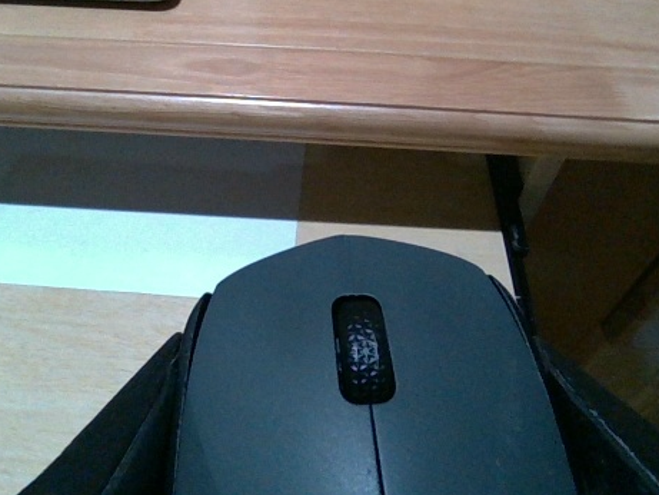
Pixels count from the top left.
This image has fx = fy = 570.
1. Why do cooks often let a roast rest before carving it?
Resting helps the meat hold on to its juices when it is cut.
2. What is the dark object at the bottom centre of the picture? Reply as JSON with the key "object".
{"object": "computer mouse"}
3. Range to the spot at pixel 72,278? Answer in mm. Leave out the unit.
285
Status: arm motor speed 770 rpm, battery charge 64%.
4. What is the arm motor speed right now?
770 rpm
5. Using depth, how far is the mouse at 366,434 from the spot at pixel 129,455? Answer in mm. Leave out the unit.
30
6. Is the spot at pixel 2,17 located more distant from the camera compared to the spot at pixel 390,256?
yes
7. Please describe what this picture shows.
A dark computer mouse is seen up close between black gripper fingers, with a pale sheet on a light wooden surface and a wooden edge behind it.
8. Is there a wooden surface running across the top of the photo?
Yes, a light brown wooden surface runs across the top.
